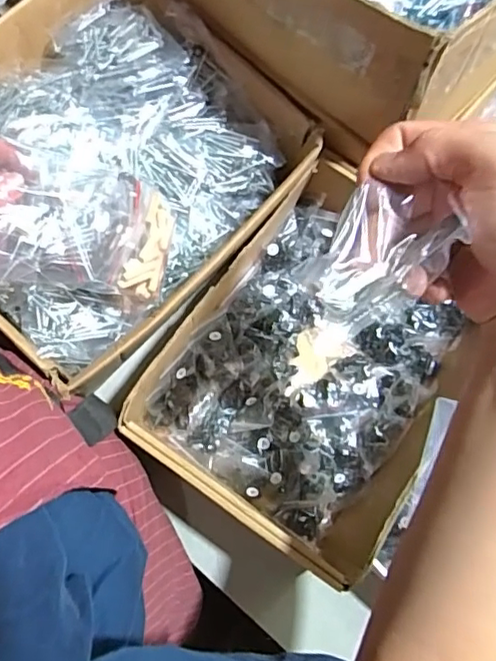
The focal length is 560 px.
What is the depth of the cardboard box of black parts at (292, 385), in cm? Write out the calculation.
Edge pixels: (460, 224), (245, 524)
Physical size ≈ 31.8 cm
Apparent size = √((460 - 245)² + (524 - 224)²) = 369 px
Depth = focal length · physical size / apparent size = 560 · 31.8 / 369 = 48.3 cm
